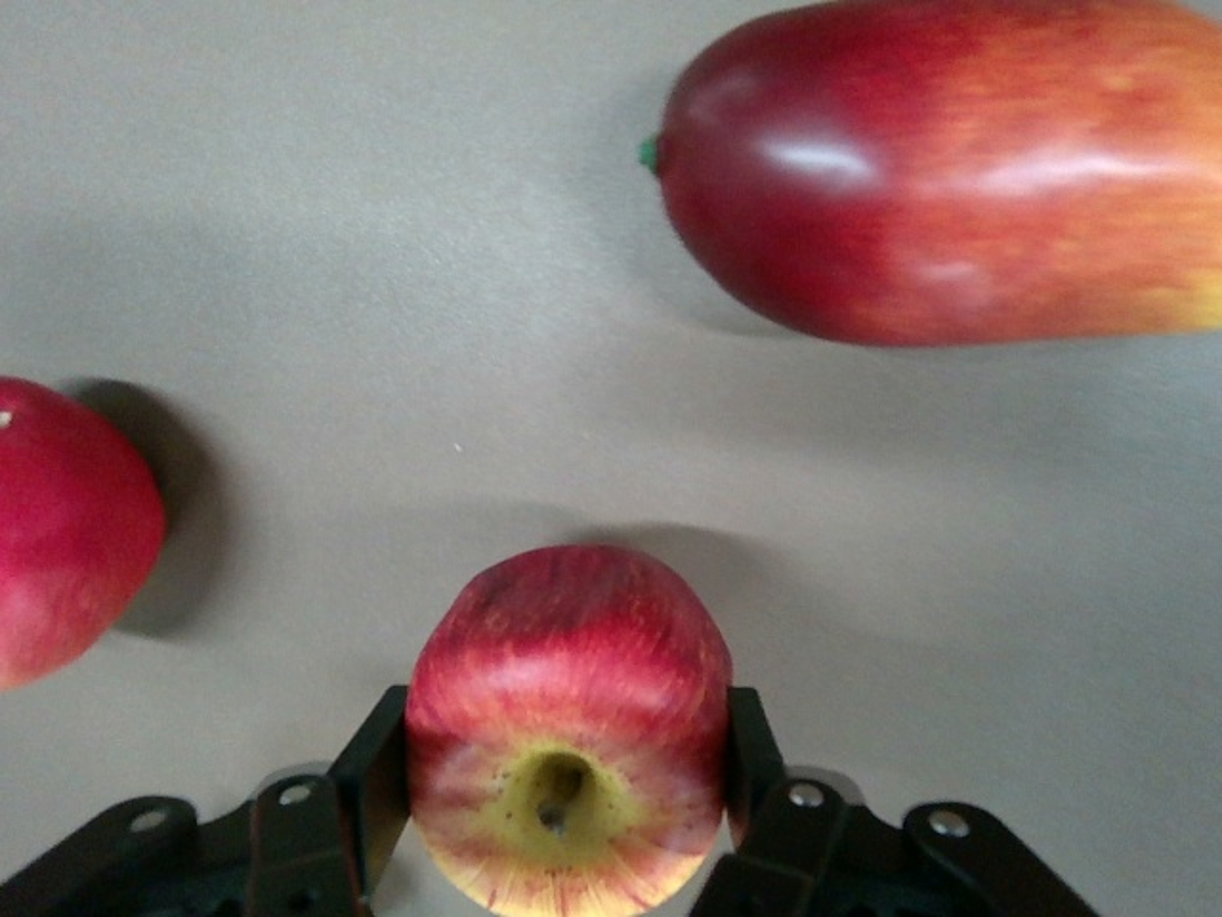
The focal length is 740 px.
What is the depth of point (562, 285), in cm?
18.9
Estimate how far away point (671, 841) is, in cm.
13.3
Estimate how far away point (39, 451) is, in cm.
17.4
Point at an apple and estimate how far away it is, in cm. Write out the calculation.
Position in the image: (569, 707)
Endpoints: (407, 730), (726, 730)
Apparent size = 726 - 407 = 319 px
Physical size ≈ 6.0 cm
Depth = focal length · physical size / apparent size = 740 · 6.0 / 319 = 13.9 cm
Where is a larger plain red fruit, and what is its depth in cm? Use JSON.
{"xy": [888, 170], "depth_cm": 12.3}
